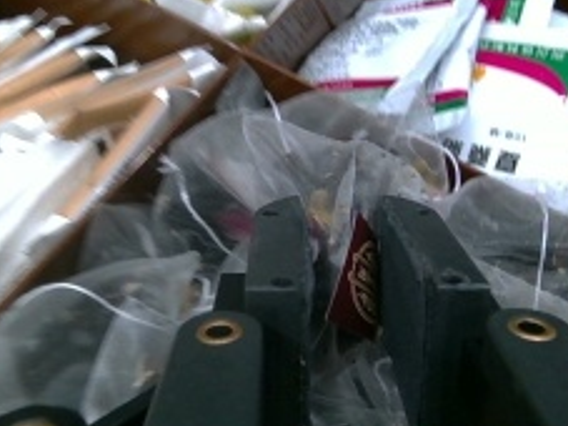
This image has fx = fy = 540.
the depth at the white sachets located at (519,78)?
0.181 metres
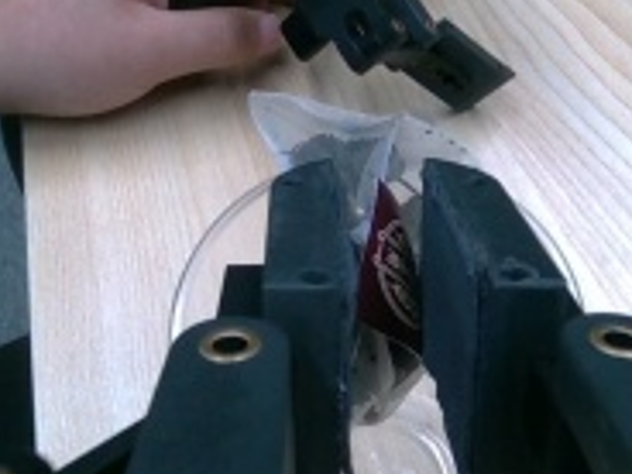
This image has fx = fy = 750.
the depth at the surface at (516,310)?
0.077 metres
